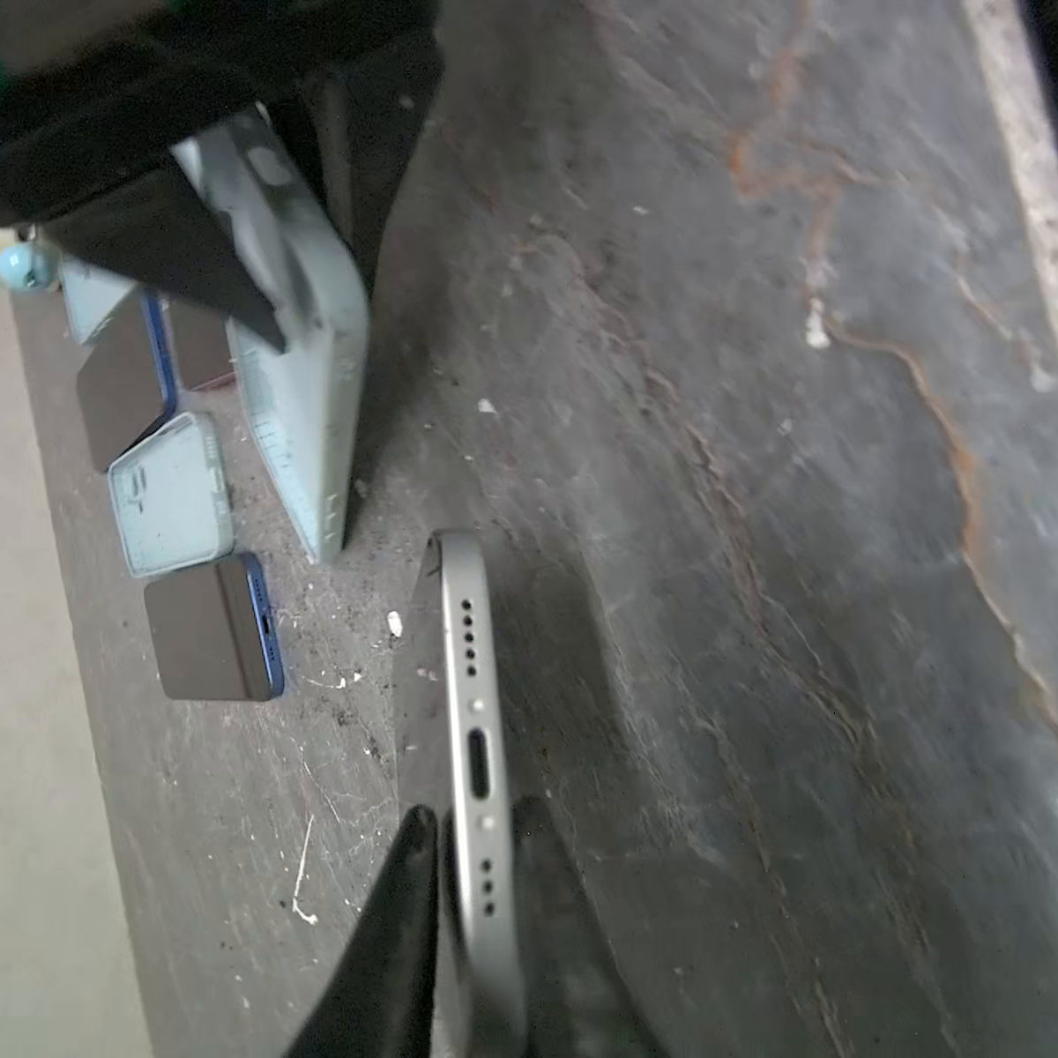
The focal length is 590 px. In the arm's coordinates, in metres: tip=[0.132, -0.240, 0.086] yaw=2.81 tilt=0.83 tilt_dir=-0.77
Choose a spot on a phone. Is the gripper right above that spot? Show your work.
Phone: at (205, 604)
Going straight down, the gripper lands at: (681, 686)
Gap right in the image ≈ -0.269 m
Gap up in the image ≈ -0.036 m, after correcting for the viewing angle (in raw pixels, the point is above the landing spot)
Image right, in the arm's axes = (cos(yaw), sin(yaw)) = (cos(2.81), sin(2.81)) = (-0.946, 0.326)
Image up, in the arm's axes = (-sin(yaw), cos(yaw)) = (-0.326, -0.946)
Move = gap right · image right + gap up · image up = -0.269 · (-0.946, 0.326) + (-0.036) · (-0.326, -0.946) = (0.266, -0.054) m
Goal = tip + move = (0.132, -0.240) + (0.266, -0.054) = (0.398, -0.294) m
Length of the move = √(0.266² + (-0.054)²) = 0.271 m
Lined up (within 0.02 m)? 0.271 ≥ 0.02, so no
